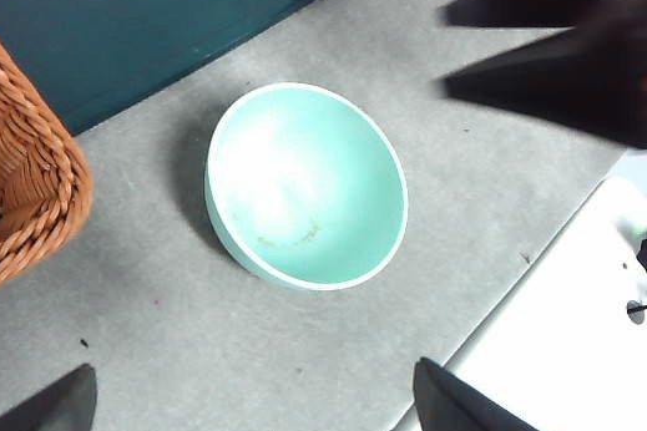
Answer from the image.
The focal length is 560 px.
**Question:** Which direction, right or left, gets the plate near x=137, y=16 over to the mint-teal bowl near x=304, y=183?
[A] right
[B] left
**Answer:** [A] right

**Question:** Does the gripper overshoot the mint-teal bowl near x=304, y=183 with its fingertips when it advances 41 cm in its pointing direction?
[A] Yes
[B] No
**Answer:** [A] Yes

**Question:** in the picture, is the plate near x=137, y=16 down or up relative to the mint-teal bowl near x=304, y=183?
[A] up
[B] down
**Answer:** [A] up

